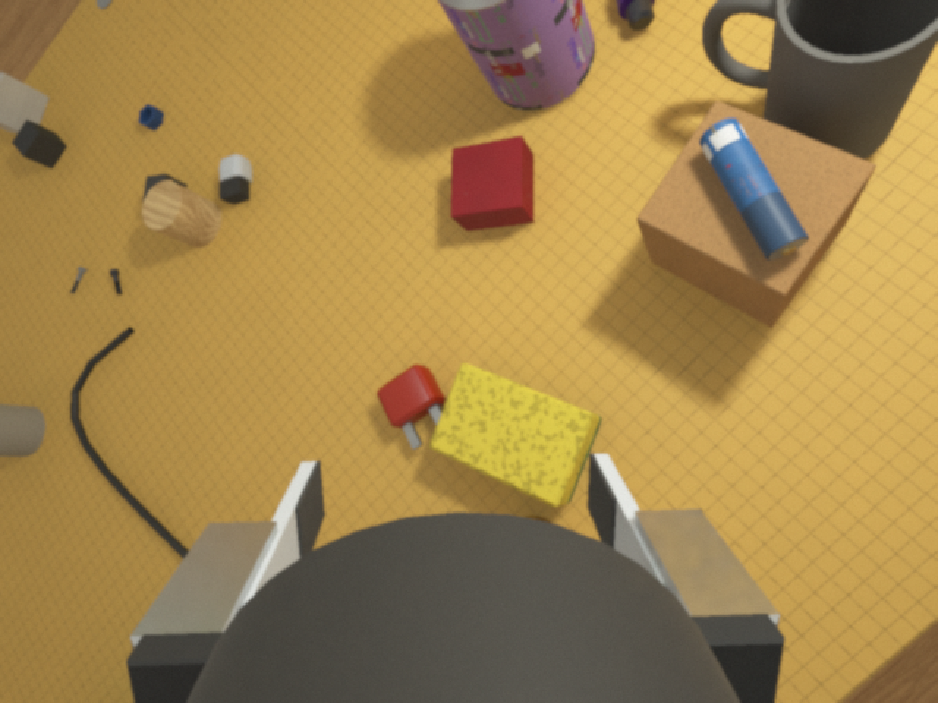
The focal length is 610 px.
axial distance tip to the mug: 14.3 centimetres
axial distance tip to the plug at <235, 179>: 37.2 centimetres
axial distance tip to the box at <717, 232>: 14.6 centimetres
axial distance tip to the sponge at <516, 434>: 18.3 centimetres
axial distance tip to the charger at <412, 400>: 22.9 centimetres
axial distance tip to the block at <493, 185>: 25.9 centimetres
